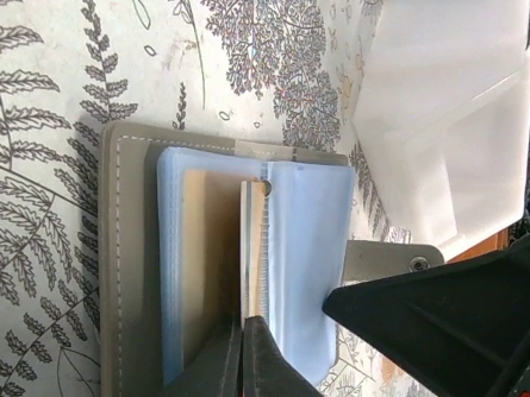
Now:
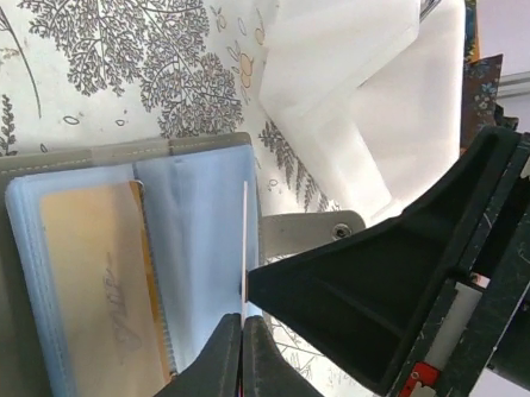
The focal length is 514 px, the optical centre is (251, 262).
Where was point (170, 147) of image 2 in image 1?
[294, 155]
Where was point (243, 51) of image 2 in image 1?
[346, 74]
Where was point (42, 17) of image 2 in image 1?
[215, 15]
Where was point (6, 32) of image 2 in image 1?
[190, 25]
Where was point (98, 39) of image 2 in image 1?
[250, 44]
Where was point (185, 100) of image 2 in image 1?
[302, 112]
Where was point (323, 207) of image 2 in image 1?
[385, 233]
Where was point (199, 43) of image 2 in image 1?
[317, 60]
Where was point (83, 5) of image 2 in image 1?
[244, 10]
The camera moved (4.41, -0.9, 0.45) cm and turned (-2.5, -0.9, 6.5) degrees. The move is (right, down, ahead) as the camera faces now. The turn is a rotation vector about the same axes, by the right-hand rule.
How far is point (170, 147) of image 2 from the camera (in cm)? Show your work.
In image 1: (294, 155)
Lens distortion: small
Without the rotation = (294, 155) rotated by (2.5, 0.9, -6.5) degrees = (289, 127)
Disparity in x = 289 − 170 = 119 px
Pixels from centre = 289 − 251 = 38 px
Depth = (focal length × move right − pixels from centre × move ahead) ÷ disparity = (514 × 4.41 − 38 × 0.45) ÷ 119 = (2266.74 − 17.1) ÷ 119 = 2249.64 ÷ 119 = 18.9 cm
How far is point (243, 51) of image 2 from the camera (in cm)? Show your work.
In image 1: (346, 74)
Lens distortion: small
Without the rotation = (346, 74) rotated by (2.5, 0.9, -6.5) degrees = (332, 37)
Disparity in x = 332 − 243 = 89 px
Pixels from centre = 332 − 251 = 81 px
Depth = (focal length × move right − pixels from centre × move ahead) ÷ disparity = (514 × 4.41 − 81 × 0.45) ÷ 89 = (2266.74 − 36.45) ÷ 89 = 2230.29 ÷ 89 = 25.1 cm
